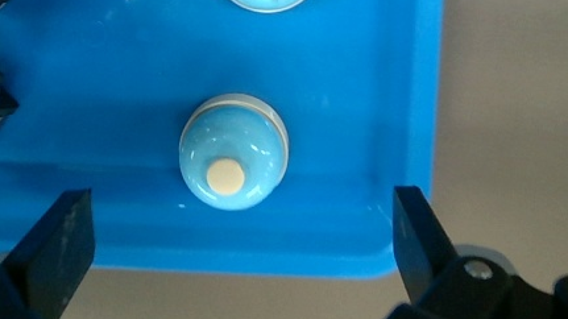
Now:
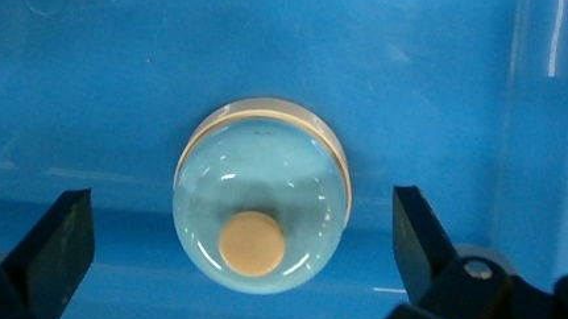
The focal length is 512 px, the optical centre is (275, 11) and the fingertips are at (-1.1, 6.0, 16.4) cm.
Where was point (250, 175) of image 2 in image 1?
[224, 138]
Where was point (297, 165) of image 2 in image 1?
[252, 132]
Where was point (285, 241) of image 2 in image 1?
[244, 175]
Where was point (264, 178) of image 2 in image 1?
[232, 140]
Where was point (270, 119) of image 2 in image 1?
[236, 106]
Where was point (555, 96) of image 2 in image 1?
[401, 82]
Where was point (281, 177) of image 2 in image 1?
[242, 139]
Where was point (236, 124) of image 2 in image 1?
[215, 110]
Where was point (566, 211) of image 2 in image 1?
[410, 146]
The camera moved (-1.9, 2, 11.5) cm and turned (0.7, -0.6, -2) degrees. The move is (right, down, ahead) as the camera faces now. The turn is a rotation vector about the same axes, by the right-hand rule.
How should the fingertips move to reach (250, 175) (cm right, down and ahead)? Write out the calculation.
Match in image 1: (224, 138)
Lens distortion: small
Without the rotation = (224, 138) rotated by (-0.7, 0.6, 2) degrees = (225, 143)
Shift in y = 143 − 175 = -32 px
Pixels from centre = 143 − 11 = 132 px
Depth = (focal length × move down − pixels from centre × move ahead) / shift = (512 × 2 − 132 × 11.5) / (-32) = (1024 − 1518) / (-32) = -494 / (-32) = 15.4 cm
Right of the camera = (x − centre x) × depth / focal length = (250 − 275) × 15.4 / 512 = -0.8 cm
Down from the camera = (y − centre y) × depth / focal length = (175 − 11) × 15.4 / 512 = 4.9 cm
From the fingertips = (right, down, depth) − fingertips = (-0.8, 4.9, 15.4) − (-1.1, 6.0, 16.4) = (0.3, -1.1, -1.0) cm
If I closed now, would that point be between the fingertips? maybe
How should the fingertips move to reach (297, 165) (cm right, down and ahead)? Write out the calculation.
Match in image 1: (252, 132)
Lens distortion: small
Without the rotation = (252, 132) rotated by (-0.7, 0.6, 2) degrees = (253, 138)
Shift in x = 253 − 297 = -44 px
Pixels from centre = 253 − 275 = -22 px
Depth = (focal length × move right − pixels from centre × move ahead) / shift = (512 × (-1.9) − (-22) × 11.5) / (-44) = (-972.8 − (-253)) / (-44) = -719.8 / (-44) = 16.4 cm
Right of the camera = (x − centre x) × depth / focal length = (297 − 275) × 16.4 / 512 = 0.7 cm
Down from the camera = (y − centre y) × depth / focal length = (165 − 11) × 16.4 / 512 = 4.9 cm
From the fingertips = (right, down, depth) − fingertips = (0.7, 4.9, 16.4) − (-1.1, 6.0, 16.4) = (1.8, -1.1, 0.0) cm
If I closed now, would that point be between the fingertips? yes
